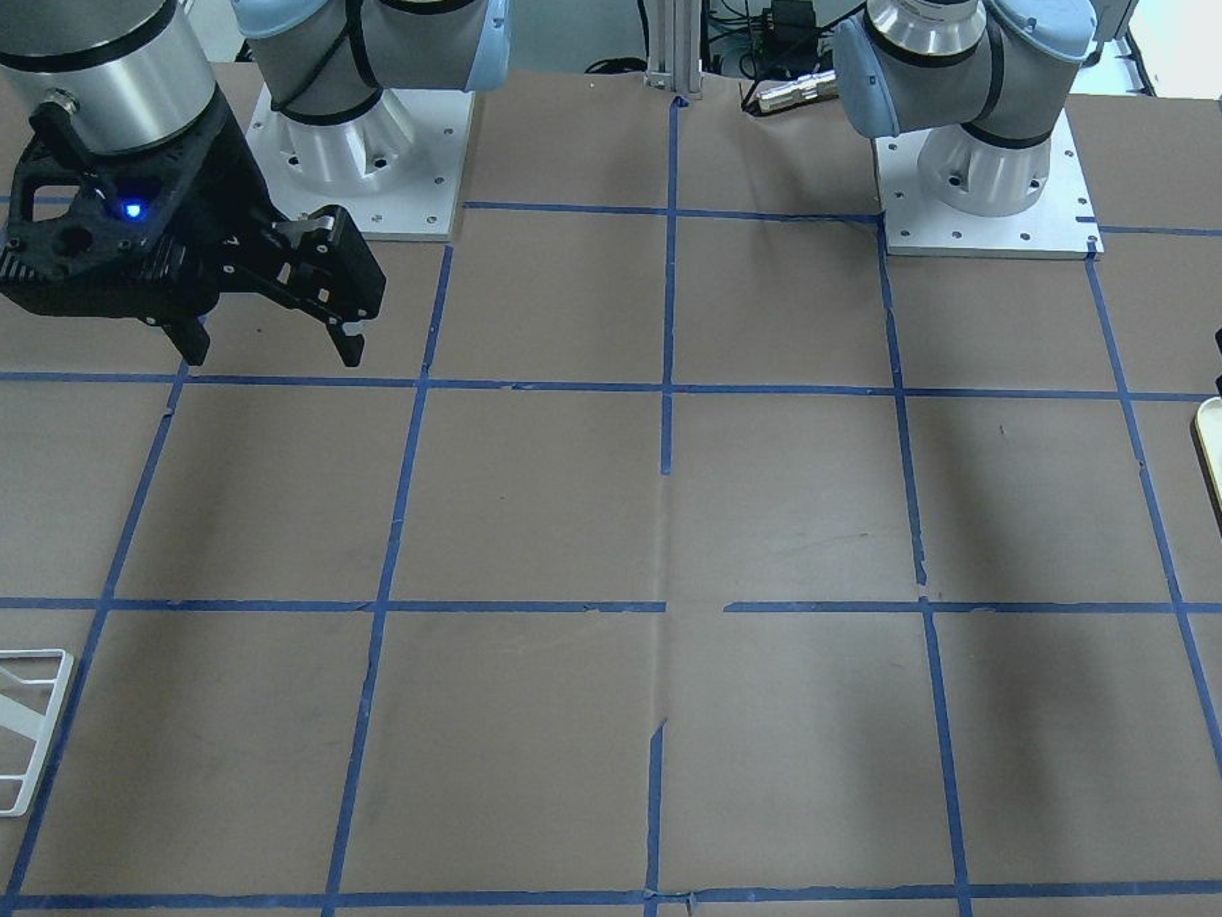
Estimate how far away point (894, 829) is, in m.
0.77
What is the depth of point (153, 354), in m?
0.95
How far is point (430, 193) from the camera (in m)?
1.08
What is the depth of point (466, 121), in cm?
114.4
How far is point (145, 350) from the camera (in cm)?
95.8
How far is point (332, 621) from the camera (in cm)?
83.2
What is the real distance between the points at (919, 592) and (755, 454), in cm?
20.8
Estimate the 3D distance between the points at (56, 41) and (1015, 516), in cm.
79.3
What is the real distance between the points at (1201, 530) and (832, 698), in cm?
40.6
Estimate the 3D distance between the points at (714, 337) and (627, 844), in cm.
50.9
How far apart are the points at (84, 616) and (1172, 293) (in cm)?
113.5
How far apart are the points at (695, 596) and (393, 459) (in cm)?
32.5
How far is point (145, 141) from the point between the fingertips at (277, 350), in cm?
17.6
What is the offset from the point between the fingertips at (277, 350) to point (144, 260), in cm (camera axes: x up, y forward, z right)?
1.5, -17.4, 3.1
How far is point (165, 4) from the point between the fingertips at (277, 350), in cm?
21.9
